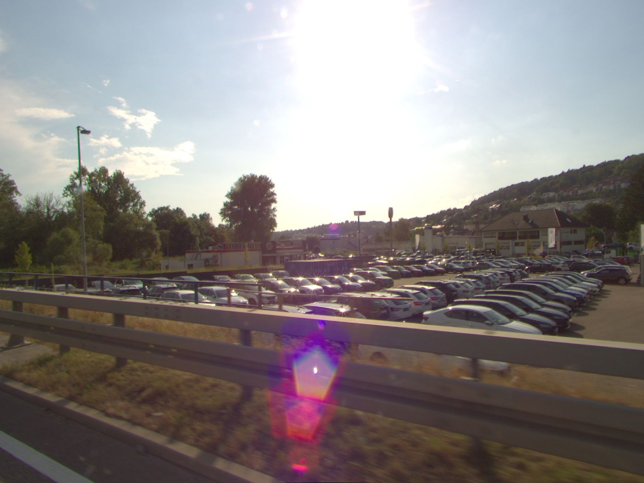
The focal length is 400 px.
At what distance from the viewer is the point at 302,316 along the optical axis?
14.6m

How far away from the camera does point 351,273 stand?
47031 millimetres

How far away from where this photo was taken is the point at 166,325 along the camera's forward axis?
13.1 ft

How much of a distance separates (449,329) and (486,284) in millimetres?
16416

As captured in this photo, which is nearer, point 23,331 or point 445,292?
point 23,331

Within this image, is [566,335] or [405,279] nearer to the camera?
[566,335]

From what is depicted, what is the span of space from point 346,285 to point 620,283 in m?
28.9

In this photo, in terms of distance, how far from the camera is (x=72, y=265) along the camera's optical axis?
62.8 m

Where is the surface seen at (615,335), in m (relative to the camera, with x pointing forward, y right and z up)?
(17.74, 13.26, -4.09)

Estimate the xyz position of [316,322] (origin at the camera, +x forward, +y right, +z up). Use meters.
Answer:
(14.83, -0.20, -2.94)

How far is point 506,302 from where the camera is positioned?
18027 mm

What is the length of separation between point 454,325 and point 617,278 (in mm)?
34196

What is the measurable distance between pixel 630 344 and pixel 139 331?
1848 cm

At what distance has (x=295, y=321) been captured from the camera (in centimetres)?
1439

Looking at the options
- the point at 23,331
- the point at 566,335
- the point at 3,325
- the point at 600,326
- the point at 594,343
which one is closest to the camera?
the point at 23,331

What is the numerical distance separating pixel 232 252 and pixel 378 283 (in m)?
46.8

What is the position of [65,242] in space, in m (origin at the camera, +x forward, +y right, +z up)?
(68.05, -43.97, -0.25)

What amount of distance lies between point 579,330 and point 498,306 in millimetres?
5082

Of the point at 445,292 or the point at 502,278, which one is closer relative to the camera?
the point at 445,292

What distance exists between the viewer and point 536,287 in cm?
2483

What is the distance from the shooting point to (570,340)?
1674cm

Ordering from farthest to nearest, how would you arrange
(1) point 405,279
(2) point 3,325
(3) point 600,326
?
(1) point 405,279, (3) point 600,326, (2) point 3,325

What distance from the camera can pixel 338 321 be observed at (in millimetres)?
15526
